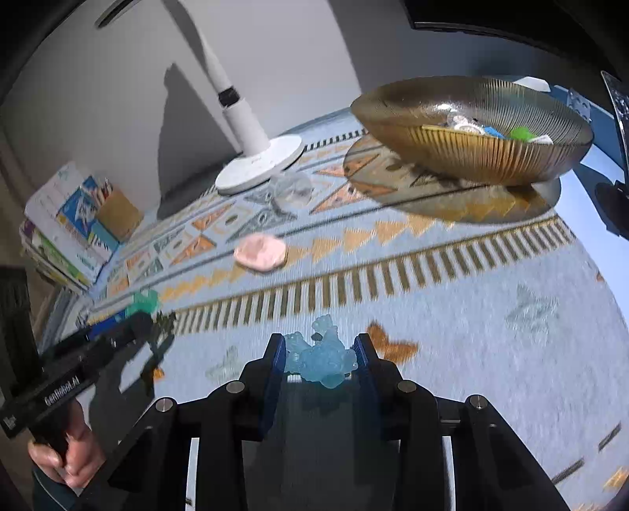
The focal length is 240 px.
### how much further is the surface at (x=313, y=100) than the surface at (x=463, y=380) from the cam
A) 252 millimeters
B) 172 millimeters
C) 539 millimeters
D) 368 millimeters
A) 252 millimeters

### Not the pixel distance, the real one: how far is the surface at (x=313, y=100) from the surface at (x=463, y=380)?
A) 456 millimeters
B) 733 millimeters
A) 456 millimeters

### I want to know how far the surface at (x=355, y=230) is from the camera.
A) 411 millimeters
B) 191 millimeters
B) 191 millimeters

